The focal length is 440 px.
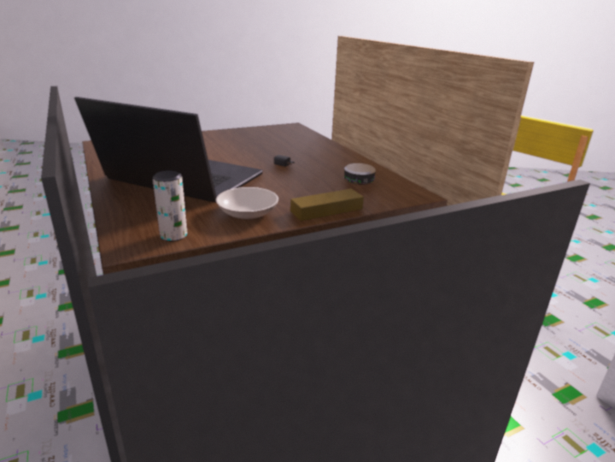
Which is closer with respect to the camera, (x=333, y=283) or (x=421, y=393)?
(x=333, y=283)

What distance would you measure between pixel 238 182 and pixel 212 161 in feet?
0.643

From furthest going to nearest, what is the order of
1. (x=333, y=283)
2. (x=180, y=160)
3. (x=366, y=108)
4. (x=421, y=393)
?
(x=366, y=108), (x=180, y=160), (x=421, y=393), (x=333, y=283)

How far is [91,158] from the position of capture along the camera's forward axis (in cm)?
132.7

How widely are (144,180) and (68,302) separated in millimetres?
1283

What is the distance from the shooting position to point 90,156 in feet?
4.397

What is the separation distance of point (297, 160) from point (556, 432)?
4.199 ft

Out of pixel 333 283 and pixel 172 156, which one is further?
pixel 172 156

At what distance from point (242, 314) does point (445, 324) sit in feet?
1.317

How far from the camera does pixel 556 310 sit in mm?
2169

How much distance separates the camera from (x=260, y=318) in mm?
596

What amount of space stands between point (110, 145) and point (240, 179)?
332 mm

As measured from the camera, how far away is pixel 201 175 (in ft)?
3.369

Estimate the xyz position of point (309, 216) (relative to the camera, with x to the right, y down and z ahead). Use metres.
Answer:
(0.004, -0.034, 0.996)

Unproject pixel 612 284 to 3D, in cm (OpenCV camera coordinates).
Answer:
(162.8, 28.4, 240.0)

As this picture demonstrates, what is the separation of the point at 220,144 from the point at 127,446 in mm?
1091

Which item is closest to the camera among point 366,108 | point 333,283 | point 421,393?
point 333,283

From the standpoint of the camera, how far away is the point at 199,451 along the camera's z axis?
0.651 meters

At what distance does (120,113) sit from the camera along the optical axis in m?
1.011

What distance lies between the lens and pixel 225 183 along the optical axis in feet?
3.771

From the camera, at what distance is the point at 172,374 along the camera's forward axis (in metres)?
0.568

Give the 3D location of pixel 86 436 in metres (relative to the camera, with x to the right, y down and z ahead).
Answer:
(-0.726, 0.674, 1.453)

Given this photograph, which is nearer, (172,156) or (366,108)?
(172,156)
